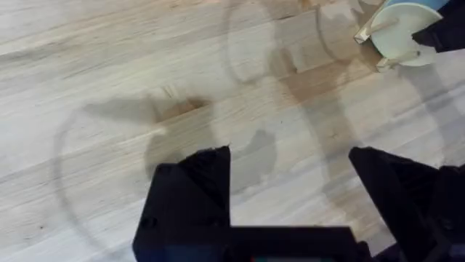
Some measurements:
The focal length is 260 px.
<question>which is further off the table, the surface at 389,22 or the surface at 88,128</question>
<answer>the surface at 389,22</answer>
